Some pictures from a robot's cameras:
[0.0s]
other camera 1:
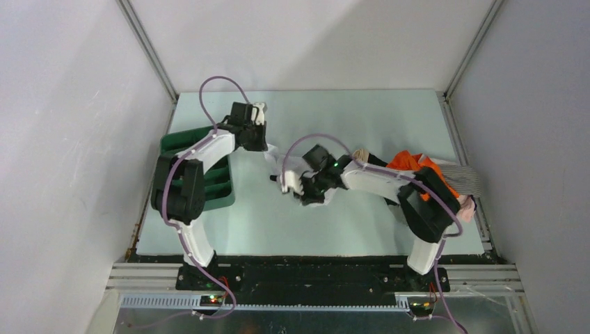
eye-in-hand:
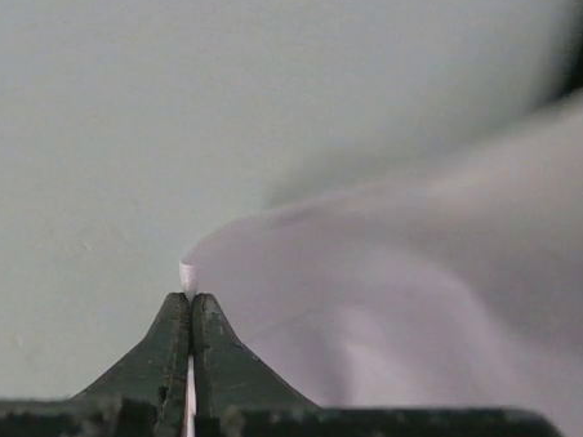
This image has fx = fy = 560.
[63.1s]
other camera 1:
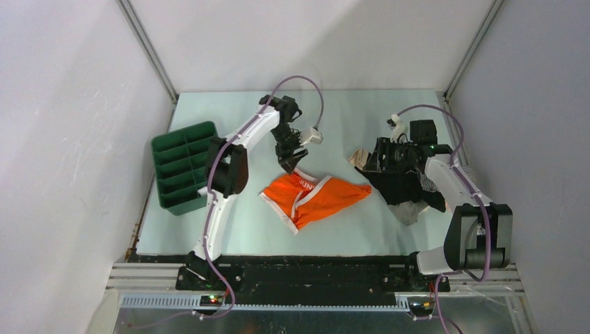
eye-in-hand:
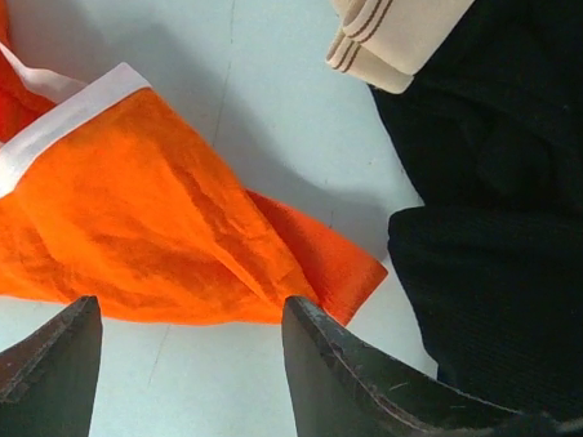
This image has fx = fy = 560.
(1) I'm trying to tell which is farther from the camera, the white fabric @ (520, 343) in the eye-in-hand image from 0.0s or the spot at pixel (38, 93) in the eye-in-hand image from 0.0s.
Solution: white fabric @ (520, 343) in the eye-in-hand image from 0.0s
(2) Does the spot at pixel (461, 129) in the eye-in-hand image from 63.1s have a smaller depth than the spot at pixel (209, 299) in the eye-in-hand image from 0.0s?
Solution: Nope.
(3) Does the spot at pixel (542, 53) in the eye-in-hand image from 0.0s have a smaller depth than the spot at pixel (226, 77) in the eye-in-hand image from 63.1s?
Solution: Yep.
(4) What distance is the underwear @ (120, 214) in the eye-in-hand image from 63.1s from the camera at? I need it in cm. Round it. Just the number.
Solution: 27
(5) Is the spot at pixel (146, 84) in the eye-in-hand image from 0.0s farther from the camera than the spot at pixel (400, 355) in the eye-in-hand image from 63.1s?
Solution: Nope.
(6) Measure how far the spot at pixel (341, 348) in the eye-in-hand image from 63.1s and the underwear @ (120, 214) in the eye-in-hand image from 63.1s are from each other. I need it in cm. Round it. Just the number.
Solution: 19
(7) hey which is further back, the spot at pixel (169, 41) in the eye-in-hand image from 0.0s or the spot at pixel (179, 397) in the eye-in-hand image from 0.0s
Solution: spot at pixel (169, 41) in the eye-in-hand image from 0.0s
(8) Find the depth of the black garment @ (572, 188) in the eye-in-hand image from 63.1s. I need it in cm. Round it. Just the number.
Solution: 19
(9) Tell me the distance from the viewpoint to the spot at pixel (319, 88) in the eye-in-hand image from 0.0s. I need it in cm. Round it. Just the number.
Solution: 18
